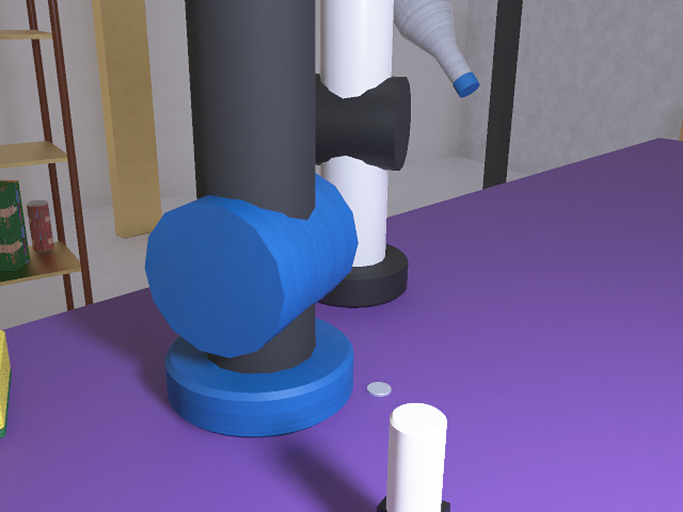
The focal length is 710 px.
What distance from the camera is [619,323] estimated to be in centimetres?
65.5

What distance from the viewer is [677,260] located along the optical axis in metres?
0.82

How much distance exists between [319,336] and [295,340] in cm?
5.4

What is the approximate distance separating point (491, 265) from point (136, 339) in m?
0.40

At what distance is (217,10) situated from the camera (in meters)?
0.41

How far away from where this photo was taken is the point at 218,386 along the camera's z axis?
475 millimetres

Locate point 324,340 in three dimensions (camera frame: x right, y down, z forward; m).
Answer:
(-0.013, 0.065, 0.540)

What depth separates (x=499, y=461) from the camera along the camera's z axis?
0.46 meters

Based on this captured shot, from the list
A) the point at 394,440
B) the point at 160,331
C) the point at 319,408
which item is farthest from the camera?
the point at 160,331

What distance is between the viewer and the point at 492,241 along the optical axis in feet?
2.87

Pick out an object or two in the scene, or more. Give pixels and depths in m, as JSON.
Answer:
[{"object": "coin", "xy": [379, 389], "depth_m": 0.537}, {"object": "cylinder", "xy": [415, 459], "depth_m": 0.337}]

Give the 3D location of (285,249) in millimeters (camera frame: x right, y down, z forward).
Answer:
(-35, -4, 442)

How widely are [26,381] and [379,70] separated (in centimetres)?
39.0

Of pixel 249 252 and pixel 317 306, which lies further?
pixel 317 306

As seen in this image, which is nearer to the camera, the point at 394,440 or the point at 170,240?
the point at 394,440

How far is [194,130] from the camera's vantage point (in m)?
0.46

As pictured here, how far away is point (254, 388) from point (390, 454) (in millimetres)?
150

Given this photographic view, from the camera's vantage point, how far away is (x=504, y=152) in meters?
2.54
